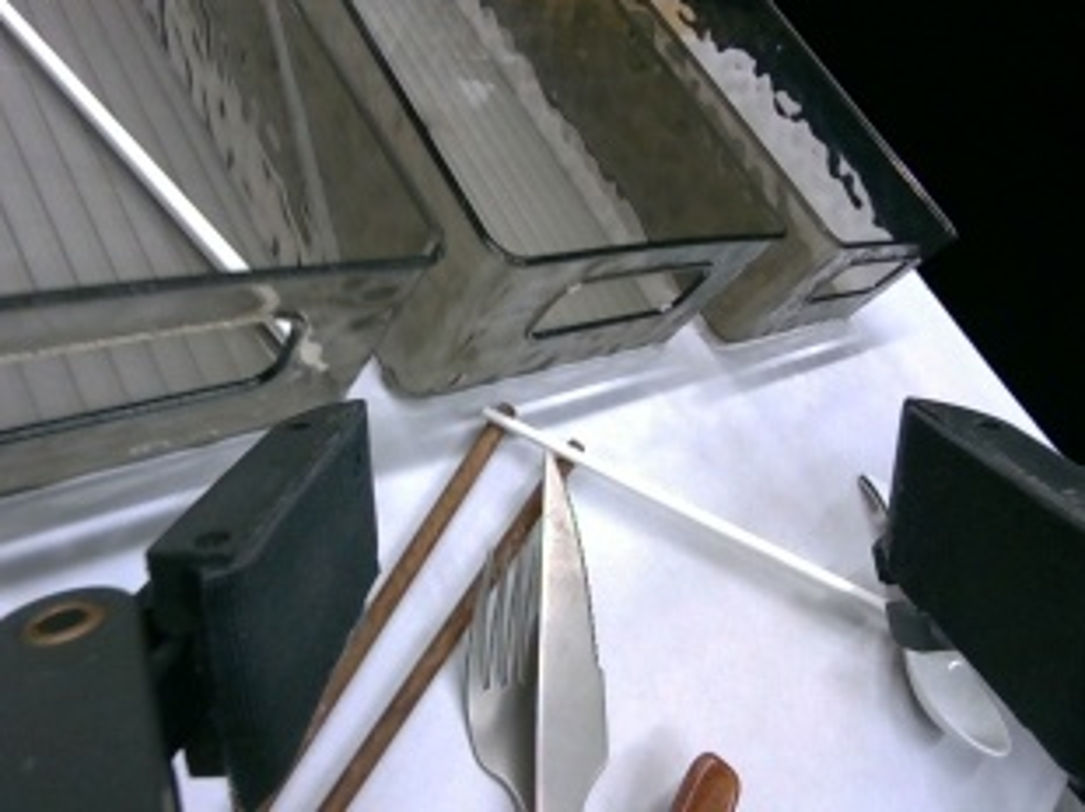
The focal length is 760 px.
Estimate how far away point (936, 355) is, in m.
0.506
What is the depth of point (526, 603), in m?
0.227
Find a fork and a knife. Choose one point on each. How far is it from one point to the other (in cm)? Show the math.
Fork: pixel (505, 624), depth ≈ 22.2 cm
Knife: pixel (572, 736), depth ≈ 20.7 cm
Gap in the image plane ≈ 3.3 cm
Depth gap = 22.2 - 20.7 = 1.5 cm
Distance = √(gap in the image plane² + depth gap²) = √(3.3² + 1.5²) = 3.6 cm
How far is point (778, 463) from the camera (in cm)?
34.9
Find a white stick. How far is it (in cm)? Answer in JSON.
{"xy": [705, 519], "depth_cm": 29.8}
